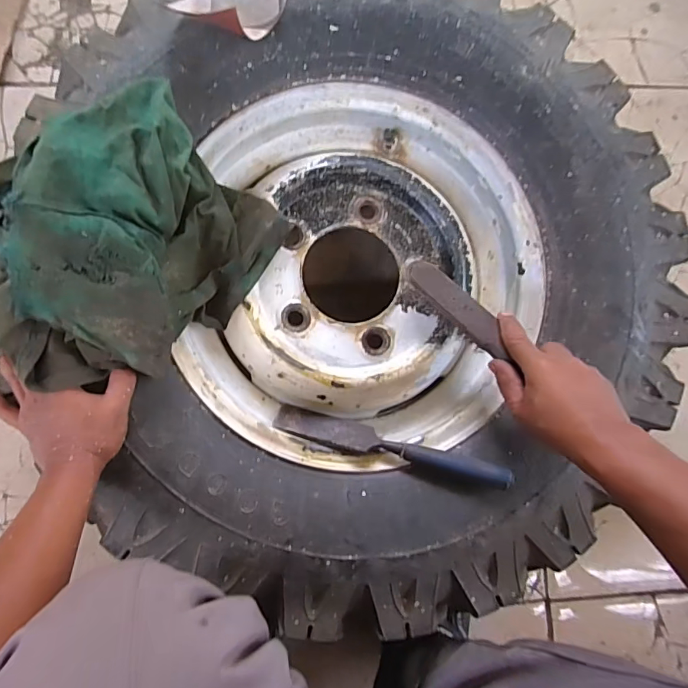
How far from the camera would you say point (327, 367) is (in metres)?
0.537

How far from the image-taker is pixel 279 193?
1.759 ft

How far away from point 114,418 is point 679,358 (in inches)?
32.94

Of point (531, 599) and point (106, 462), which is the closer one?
point (106, 462)

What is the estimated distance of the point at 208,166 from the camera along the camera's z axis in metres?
0.522

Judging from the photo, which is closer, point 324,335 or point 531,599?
point 324,335

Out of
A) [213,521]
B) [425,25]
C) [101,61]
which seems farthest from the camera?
[425,25]

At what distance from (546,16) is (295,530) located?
0.653m

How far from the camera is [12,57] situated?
66.3 cm

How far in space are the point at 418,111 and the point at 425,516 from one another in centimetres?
46.3

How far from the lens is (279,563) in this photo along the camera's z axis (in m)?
0.443

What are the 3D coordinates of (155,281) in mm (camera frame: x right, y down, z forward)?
(-175, -57, 415)

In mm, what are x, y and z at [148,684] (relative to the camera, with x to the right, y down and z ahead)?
(-81, 142, 179)

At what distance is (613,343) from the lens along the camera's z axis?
537 millimetres

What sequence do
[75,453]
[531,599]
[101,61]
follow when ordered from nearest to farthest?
[75,453], [101,61], [531,599]

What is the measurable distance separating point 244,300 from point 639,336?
42.9 cm

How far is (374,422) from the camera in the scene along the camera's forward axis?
1.850ft

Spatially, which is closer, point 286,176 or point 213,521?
point 213,521

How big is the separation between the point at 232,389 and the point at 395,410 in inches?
7.69

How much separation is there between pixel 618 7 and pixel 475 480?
84.8 cm

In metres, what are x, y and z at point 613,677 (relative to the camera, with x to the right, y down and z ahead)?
(0.186, 0.234, 0.340)

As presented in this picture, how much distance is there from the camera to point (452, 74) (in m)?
0.563

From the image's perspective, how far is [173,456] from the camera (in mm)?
438
